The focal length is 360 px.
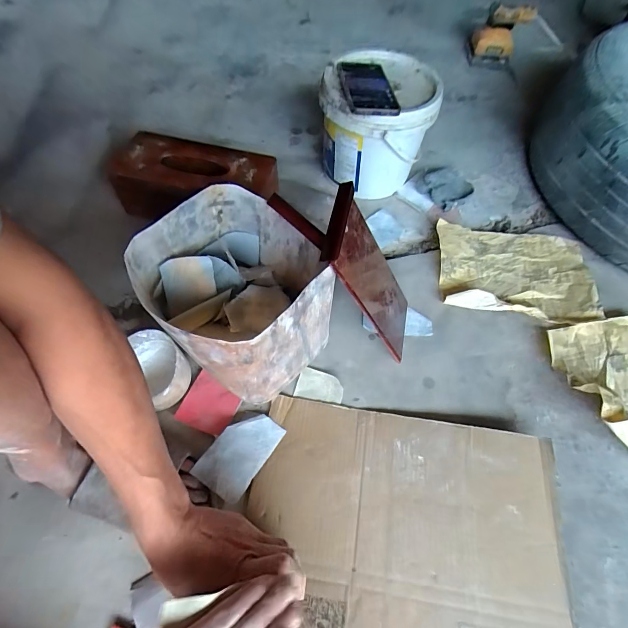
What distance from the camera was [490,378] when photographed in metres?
0.554

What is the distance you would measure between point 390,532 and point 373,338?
0.264 m

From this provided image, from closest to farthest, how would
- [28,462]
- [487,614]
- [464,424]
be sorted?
[28,462] < [487,614] < [464,424]

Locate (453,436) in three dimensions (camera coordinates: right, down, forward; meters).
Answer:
(0.190, 0.166, 0.493)

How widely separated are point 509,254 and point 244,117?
646 millimetres

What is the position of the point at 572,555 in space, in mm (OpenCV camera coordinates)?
(320, 299, 451)

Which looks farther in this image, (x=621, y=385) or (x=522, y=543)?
(x=621, y=385)

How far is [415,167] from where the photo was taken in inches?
28.92

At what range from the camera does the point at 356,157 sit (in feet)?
2.042

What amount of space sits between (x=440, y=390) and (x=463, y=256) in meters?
0.256

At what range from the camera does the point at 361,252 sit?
448 mm

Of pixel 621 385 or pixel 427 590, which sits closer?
pixel 427 590

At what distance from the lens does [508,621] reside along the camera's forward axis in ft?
1.320

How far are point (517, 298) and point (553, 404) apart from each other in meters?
0.178

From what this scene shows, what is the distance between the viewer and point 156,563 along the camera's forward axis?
321 millimetres

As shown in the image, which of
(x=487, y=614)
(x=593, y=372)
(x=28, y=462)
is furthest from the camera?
(x=593, y=372)

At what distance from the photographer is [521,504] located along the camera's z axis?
45.3 centimetres

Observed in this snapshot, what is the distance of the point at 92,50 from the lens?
0.932m

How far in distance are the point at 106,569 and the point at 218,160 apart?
23.48 inches

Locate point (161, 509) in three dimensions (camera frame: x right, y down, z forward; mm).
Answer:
(-136, 174, 324)

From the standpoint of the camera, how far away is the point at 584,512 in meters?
0.471

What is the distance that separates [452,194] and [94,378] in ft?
2.189

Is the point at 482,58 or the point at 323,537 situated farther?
the point at 482,58
